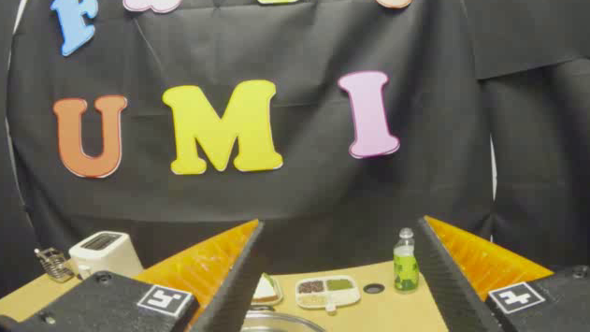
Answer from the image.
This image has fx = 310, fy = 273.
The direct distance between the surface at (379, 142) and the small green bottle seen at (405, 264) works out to 0.479 m.
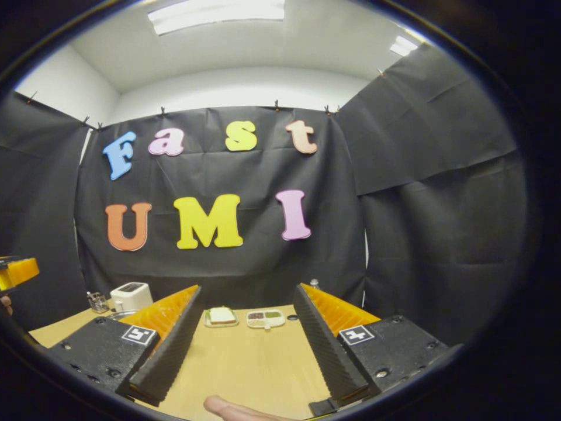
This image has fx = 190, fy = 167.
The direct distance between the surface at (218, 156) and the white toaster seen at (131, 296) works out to 0.964 m.
